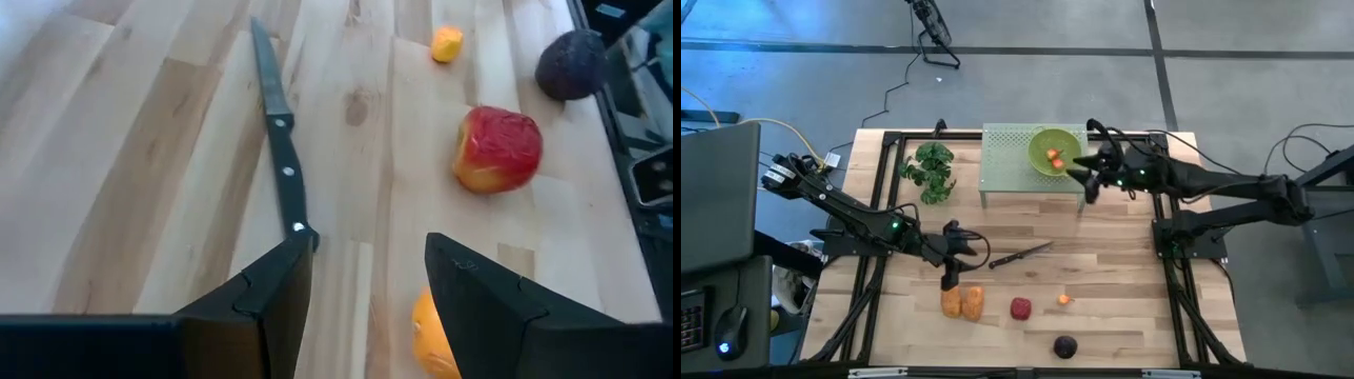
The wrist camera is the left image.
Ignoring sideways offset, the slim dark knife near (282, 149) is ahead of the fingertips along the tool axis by 134 millimetres.
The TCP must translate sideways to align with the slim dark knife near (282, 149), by 50 millimetres left.
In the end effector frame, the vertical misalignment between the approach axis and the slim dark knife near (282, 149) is 3 millimetres up.
